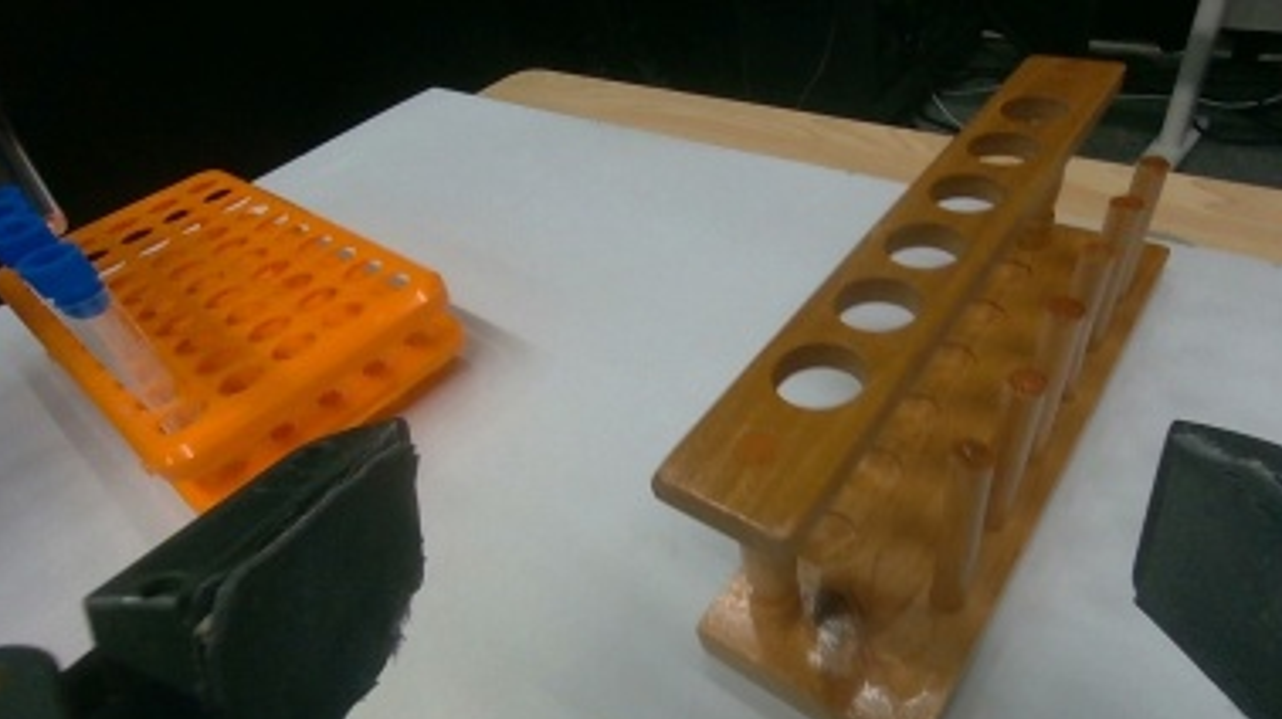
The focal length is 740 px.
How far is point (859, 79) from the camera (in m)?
1.550
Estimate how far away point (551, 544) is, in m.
0.259
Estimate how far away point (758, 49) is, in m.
1.493
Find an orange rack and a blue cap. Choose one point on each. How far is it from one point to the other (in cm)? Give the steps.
Orange rack: at (300, 327), depth ≈ 29.5 cm
Blue cap: at (55, 266), depth ≈ 21.5 cm
Difference across the image ≈ 3.0 cm
Depth difference = 29.5 − 21.5 = 8.0 cm
Total distance = √(difference across the image² + depth difference²) = √(3.0² + 8.0²) = 8.5 cm
